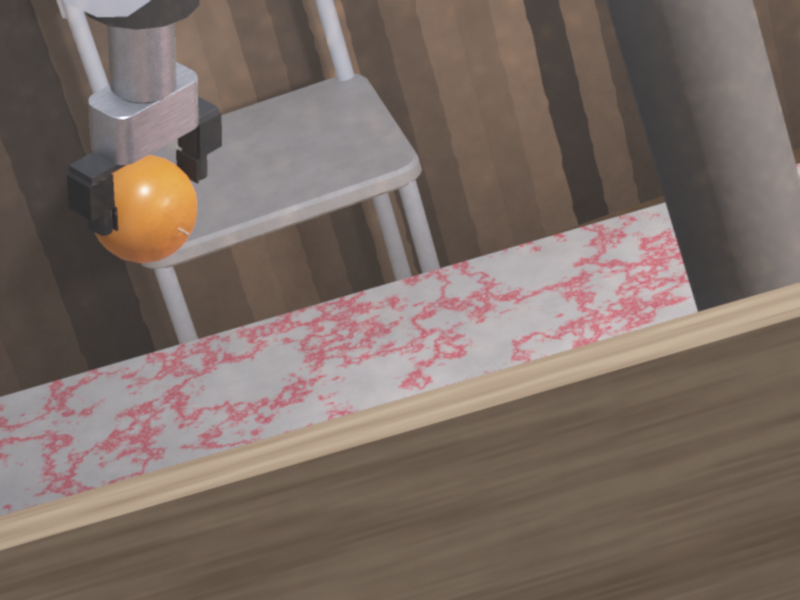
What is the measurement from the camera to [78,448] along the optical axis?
190.6cm

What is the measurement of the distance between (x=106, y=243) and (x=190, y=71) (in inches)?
5.49

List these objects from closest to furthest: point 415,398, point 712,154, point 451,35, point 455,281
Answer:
point 415,398 → point 712,154 → point 455,281 → point 451,35

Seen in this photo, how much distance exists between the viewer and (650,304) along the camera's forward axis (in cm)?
187.5

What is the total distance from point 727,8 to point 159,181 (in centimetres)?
47.6

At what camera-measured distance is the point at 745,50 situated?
1.329m

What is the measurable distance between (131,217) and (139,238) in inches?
0.66

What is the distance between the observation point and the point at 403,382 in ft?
6.123

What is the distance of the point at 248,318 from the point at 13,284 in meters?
0.413

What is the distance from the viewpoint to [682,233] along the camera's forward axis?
139.5cm

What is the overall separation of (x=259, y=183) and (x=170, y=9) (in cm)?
191.4

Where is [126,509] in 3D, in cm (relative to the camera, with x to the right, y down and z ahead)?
(-8.6, 6.6, 71.3)

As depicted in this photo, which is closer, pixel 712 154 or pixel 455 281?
pixel 712 154

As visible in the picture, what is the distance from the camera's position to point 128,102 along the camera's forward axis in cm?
156.0

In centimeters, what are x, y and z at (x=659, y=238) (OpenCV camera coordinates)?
(22.5, -5.3, 196.7)

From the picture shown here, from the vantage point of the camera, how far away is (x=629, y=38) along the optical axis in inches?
52.46

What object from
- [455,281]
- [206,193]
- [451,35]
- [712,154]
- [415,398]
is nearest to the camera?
[415,398]

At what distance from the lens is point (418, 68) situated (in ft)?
12.559

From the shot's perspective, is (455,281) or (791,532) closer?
(791,532)

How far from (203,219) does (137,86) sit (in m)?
1.809

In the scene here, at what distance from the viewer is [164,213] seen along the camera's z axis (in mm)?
1610

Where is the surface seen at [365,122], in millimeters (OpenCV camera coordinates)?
(-53, -274, 3506)

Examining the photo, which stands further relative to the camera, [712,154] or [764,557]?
[712,154]
